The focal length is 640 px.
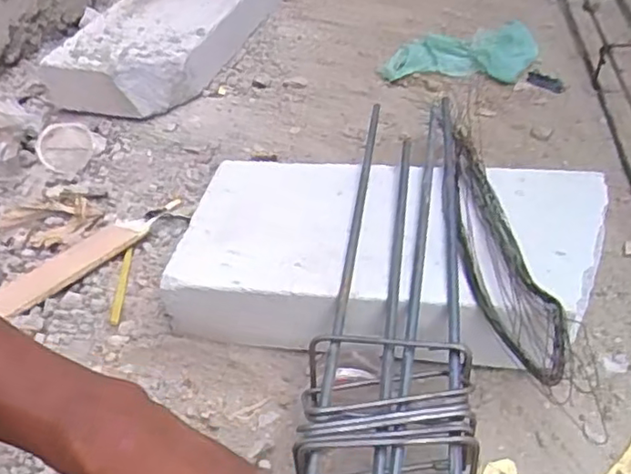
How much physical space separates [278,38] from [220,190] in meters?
0.454

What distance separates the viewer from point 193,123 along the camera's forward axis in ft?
2.896

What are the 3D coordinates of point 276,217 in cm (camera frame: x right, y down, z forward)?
(-3.7, -1.9, 61.5)

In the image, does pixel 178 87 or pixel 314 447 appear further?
pixel 178 87

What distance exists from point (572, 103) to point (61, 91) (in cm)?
69.3

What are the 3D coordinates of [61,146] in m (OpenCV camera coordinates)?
(-0.341, -0.122, 0.865)

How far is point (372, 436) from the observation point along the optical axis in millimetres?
422

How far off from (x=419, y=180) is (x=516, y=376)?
20.0 cm

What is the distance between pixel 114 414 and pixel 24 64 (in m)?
0.813

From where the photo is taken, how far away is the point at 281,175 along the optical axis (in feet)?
2.225

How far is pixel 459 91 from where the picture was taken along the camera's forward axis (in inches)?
33.96

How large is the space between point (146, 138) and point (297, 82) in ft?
0.745

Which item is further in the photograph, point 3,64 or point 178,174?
point 3,64

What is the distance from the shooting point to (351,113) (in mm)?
850

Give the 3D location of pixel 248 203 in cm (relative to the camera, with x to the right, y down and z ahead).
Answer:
(-6.7, -3.3, 63.8)

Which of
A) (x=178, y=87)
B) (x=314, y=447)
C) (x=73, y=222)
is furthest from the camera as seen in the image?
(x=178, y=87)

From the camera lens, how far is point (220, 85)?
3.087ft

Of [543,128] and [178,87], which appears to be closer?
[543,128]

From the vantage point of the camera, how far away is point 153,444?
11.66 inches

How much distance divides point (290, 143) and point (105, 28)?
35.6 cm

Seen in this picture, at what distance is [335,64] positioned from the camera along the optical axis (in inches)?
37.56

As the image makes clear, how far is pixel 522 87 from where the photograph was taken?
0.837 meters

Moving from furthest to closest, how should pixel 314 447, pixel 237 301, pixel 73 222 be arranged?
pixel 73 222 > pixel 237 301 > pixel 314 447
